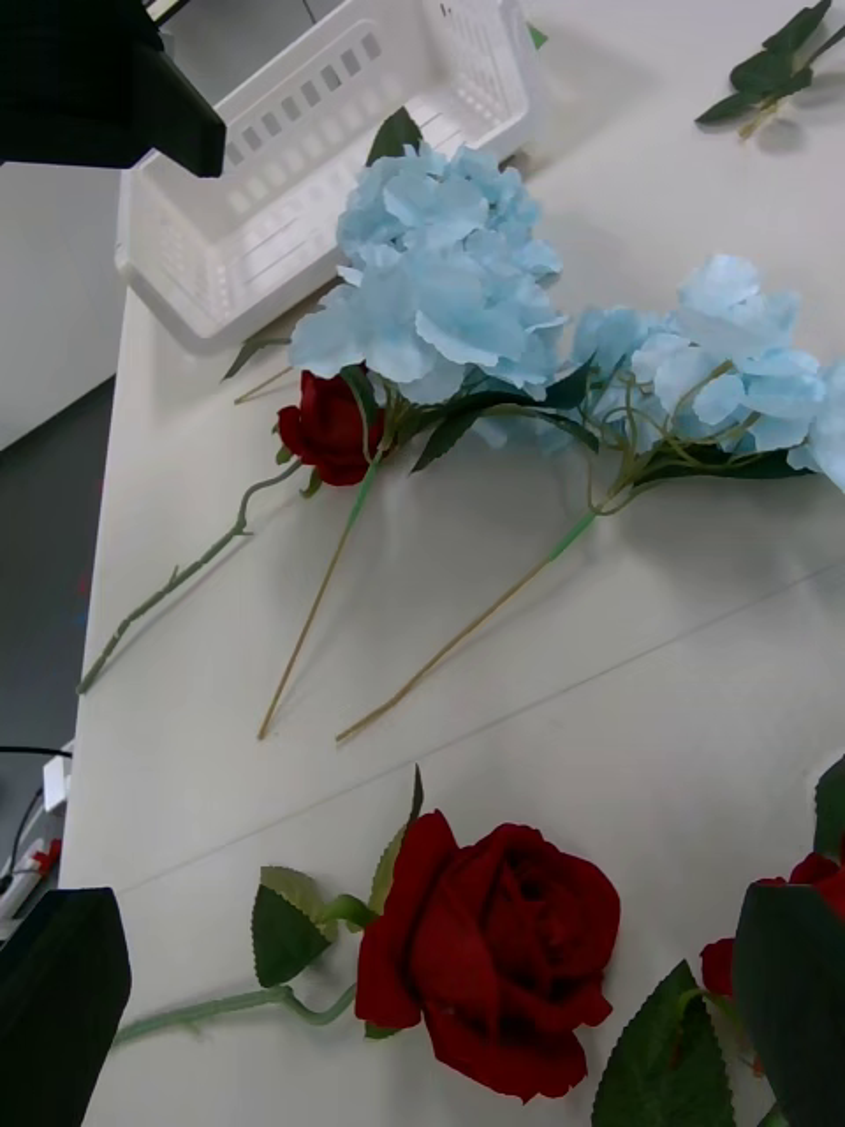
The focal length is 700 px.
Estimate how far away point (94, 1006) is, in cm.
9.1
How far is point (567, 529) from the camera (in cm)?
36.0
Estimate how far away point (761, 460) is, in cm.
29.5
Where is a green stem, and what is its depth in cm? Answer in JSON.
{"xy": [238, 525], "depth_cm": 49.8}
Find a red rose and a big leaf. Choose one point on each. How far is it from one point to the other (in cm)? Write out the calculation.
Red rose: at (500, 957), depth ≈ 21.1 cm
Big leaf: at (664, 1062), depth ≈ 20.2 cm
Gap across the image ≈ 5.4 cm
Depth gap = 21.1 - 20.2 = 0.9 cm
Straight-line distance = sqrt(gap across the image^2 + depth gap^2) = sqrt(5.4^2 + 0.9^2) = 5.5 cm
